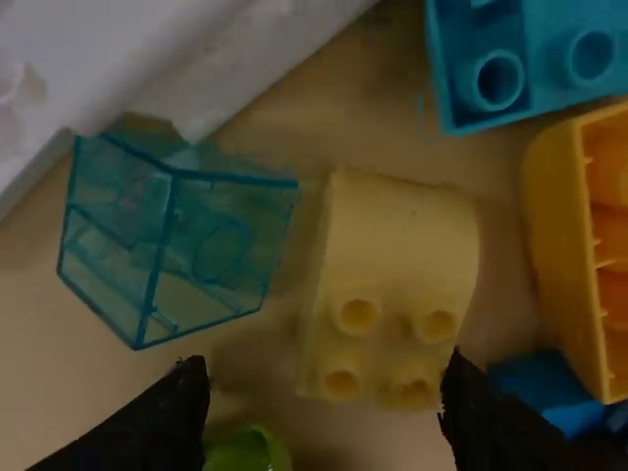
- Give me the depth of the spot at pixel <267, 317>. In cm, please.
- Maybe 10.0 cm.
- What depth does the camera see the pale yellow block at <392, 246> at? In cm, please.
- Approximately 7.5 cm.
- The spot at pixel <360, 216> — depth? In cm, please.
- Roughly 7.5 cm from the viewpoint.
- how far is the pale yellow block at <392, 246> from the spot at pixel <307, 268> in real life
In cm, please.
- Around 2.7 cm.
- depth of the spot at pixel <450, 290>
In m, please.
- 0.078 m from the camera.
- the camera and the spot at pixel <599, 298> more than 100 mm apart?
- no
